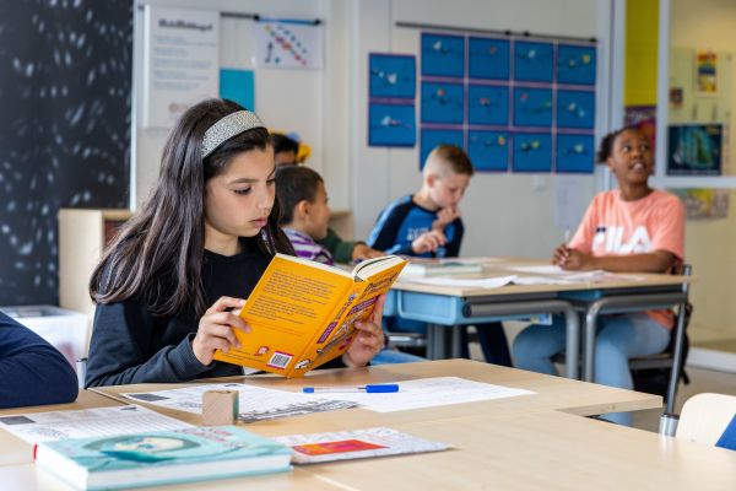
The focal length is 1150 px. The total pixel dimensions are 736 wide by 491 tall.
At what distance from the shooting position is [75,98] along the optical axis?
18.4ft

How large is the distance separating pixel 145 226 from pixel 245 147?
27cm

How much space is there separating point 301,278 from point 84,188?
379cm

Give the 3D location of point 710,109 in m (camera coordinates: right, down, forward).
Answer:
(1.96, -0.77, 6.58)

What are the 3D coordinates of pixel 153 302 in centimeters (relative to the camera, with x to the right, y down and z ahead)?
(-43, 12, 234)

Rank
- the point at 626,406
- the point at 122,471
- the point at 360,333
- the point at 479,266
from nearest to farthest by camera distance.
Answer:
1. the point at 122,471
2. the point at 626,406
3. the point at 360,333
4. the point at 479,266

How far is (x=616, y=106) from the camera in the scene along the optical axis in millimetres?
7277

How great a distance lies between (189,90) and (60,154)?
2.38 ft

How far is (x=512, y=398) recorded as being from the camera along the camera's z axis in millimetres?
2021

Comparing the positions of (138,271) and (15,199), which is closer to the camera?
(138,271)

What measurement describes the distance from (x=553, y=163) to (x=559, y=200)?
0.24 metres

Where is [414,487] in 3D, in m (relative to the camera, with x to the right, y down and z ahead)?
(0.06, 0.29, 1.39)

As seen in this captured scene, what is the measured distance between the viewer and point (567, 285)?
410cm

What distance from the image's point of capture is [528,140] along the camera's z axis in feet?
23.1

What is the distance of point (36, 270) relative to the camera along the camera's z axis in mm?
5539

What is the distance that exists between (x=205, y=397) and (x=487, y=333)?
11.1 feet

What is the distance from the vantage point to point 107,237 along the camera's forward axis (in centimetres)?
532

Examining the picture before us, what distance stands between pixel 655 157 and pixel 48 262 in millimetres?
3571

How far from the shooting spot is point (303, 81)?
20.4ft

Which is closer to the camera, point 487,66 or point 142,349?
point 142,349

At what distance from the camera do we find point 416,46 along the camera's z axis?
6.59 m

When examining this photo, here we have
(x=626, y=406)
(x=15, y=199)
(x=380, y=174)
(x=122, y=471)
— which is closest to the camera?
(x=122, y=471)

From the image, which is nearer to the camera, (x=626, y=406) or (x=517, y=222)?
(x=626, y=406)
